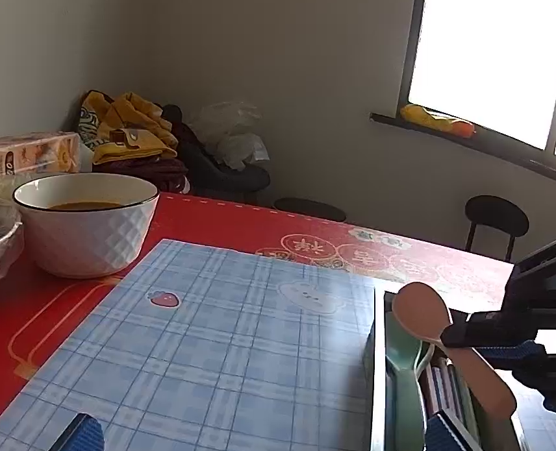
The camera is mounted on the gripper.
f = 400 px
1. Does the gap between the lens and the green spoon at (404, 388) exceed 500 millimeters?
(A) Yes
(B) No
(B) No
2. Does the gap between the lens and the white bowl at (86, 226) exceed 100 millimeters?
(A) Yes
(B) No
(A) Yes
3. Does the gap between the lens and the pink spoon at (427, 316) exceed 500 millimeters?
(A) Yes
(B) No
(B) No
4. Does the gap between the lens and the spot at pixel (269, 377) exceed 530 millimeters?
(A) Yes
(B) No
(B) No
